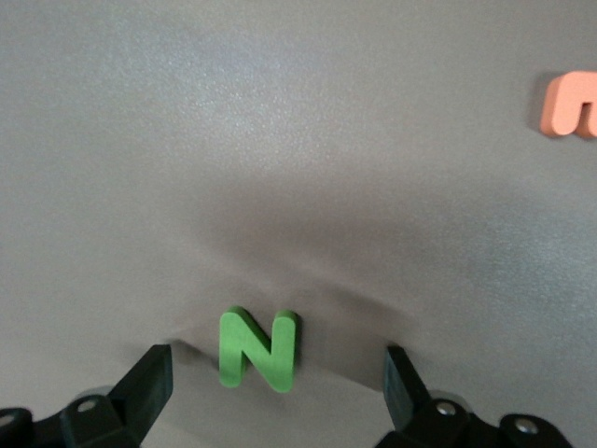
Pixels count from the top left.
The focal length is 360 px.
<question>If the orange letter located at (573, 91) and the small green foam letter located at (245, 343) got mixed up and traded places, where would the small green foam letter located at (245, 343) sit relative to the orange letter located at (573, 91) afterward, left or right?</question>
<answer>right</answer>
<question>From the viewpoint of someone looking back toward the camera, is the small green foam letter located at (245, 343) left of the orange letter located at (573, 91)?</question>
<answer>no</answer>
